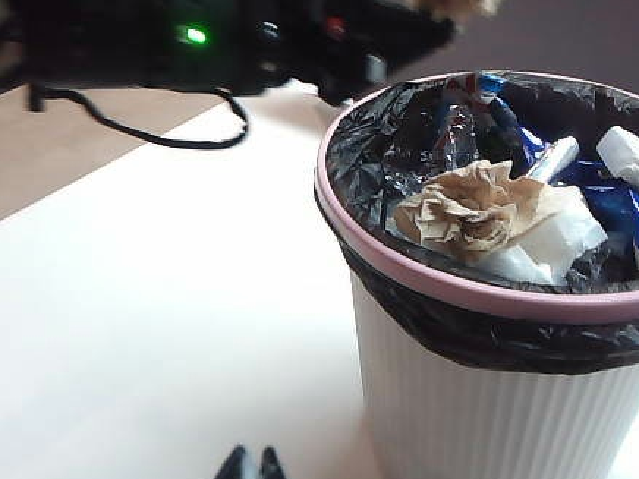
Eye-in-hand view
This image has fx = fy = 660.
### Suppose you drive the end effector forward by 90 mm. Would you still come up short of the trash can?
Yes.

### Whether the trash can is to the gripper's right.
Yes.

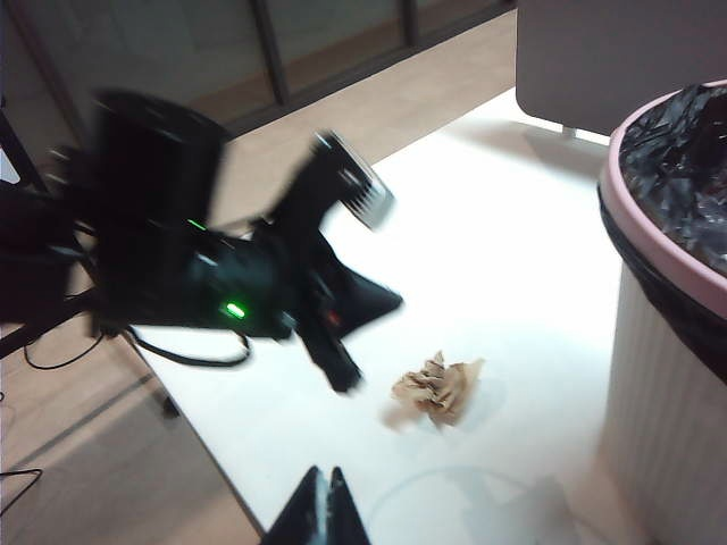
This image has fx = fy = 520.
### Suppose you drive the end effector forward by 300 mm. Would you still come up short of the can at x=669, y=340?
No.

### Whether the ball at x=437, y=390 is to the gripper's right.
Yes.

